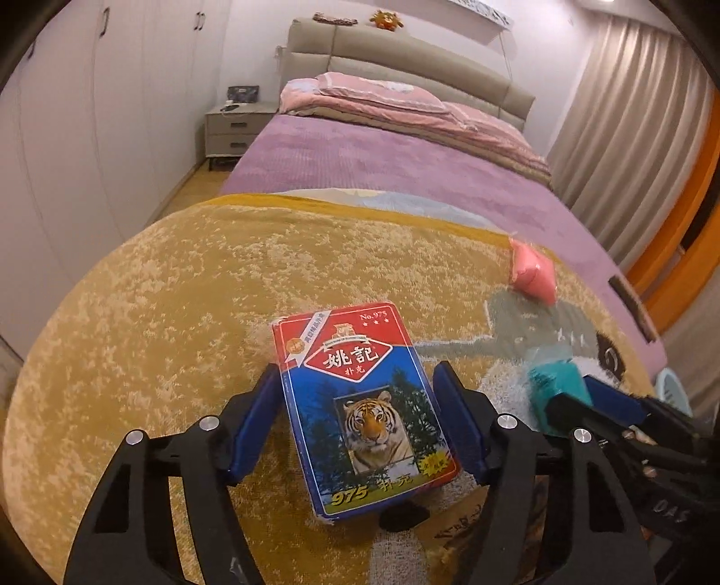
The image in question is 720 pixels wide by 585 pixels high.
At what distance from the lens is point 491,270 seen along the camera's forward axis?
8.07 inches

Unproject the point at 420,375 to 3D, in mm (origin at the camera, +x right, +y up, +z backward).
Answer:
(26, -33, -115)

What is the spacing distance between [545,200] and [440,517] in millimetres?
1576

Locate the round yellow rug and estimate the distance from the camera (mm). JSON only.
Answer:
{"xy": [180, 292], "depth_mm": 136}

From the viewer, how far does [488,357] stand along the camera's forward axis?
0.15 m

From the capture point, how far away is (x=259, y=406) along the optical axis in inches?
3.45

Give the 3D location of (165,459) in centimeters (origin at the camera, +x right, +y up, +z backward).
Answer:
(-5.9, -4.9, -5.8)

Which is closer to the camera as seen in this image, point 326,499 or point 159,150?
point 326,499

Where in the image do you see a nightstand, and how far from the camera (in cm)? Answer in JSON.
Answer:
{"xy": [229, 130], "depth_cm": 141.6}

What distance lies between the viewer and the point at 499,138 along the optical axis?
1.29 metres

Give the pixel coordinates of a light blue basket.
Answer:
(675, 391)

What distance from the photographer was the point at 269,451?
0.10m

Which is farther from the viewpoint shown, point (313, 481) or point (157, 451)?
point (313, 481)

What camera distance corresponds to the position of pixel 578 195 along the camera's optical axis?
1.61 m

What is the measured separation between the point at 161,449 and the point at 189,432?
15 millimetres

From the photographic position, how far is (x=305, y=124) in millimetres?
994

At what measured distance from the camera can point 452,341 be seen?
0.511 ft

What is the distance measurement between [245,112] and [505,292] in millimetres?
1847

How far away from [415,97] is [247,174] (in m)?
1.09

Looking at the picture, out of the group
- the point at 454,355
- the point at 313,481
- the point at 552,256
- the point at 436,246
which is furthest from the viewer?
the point at 552,256
